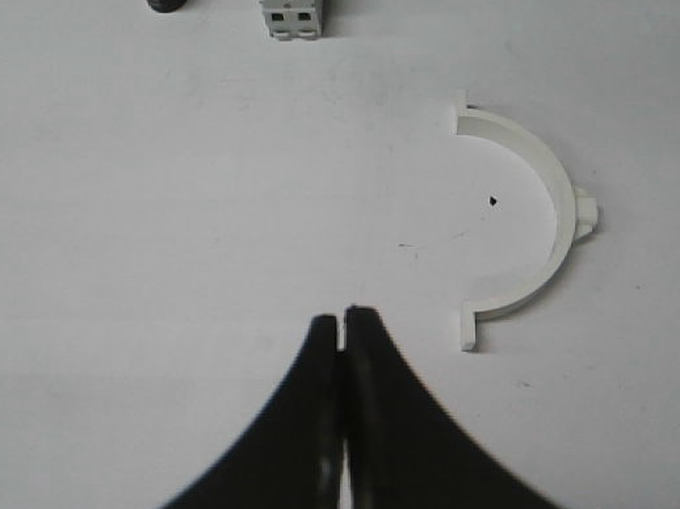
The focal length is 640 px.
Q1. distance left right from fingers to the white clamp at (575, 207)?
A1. It comes to 4.8 inches to the right.

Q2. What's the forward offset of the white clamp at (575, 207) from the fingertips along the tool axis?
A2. 8.8 inches ahead.

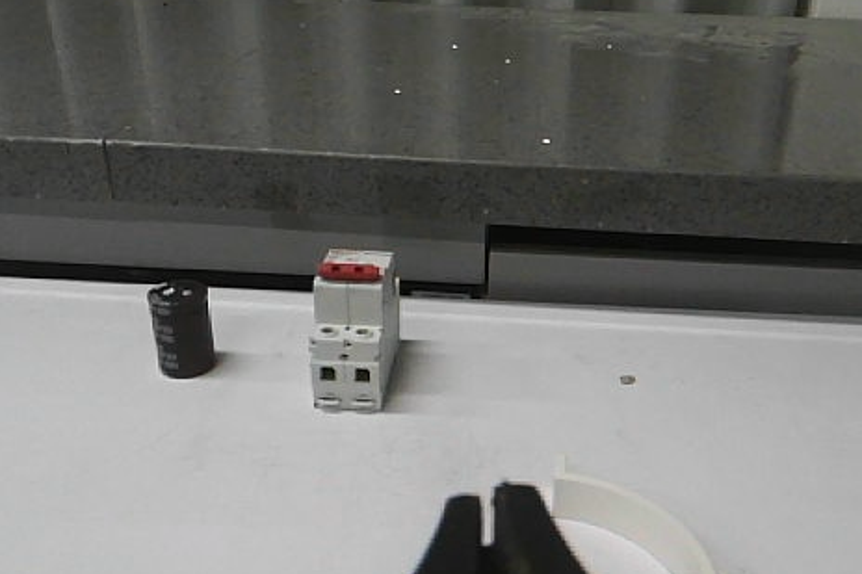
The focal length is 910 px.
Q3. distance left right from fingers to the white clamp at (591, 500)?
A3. It comes to 1.6 inches to the right.

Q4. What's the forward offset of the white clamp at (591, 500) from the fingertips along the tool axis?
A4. 9.7 inches ahead.

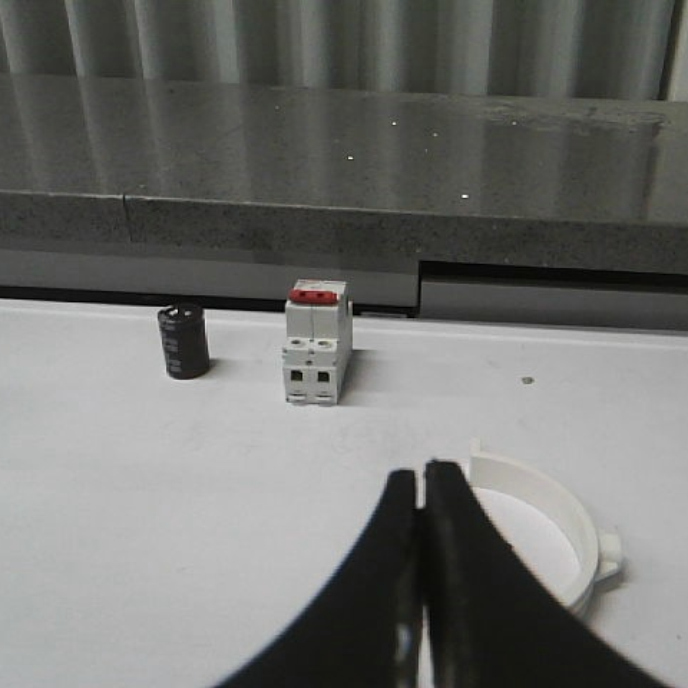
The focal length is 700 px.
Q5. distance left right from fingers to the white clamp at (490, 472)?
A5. It comes to 1.4 inches to the right.

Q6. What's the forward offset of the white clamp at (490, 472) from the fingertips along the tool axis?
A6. 9.7 inches ahead.

